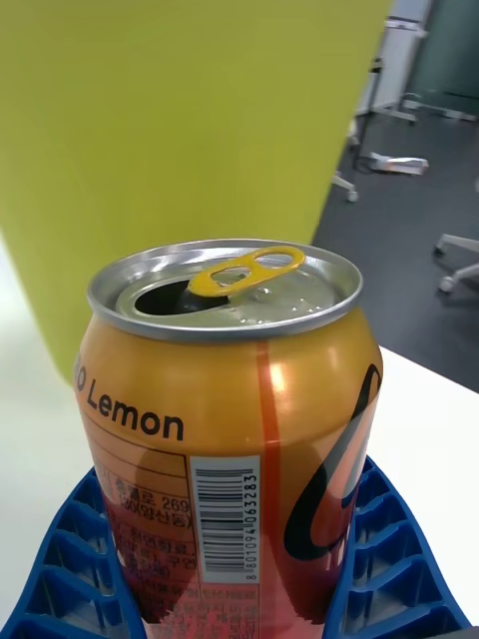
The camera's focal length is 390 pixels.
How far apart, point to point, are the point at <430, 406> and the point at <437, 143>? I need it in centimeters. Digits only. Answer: 504.2
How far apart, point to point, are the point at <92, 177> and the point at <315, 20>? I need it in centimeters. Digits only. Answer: 9.1
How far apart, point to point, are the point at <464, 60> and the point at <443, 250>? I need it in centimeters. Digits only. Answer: 427.0
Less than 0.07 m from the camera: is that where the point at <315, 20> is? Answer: no
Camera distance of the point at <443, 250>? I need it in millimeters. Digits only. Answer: 2125
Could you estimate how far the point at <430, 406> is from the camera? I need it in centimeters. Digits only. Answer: 25.8
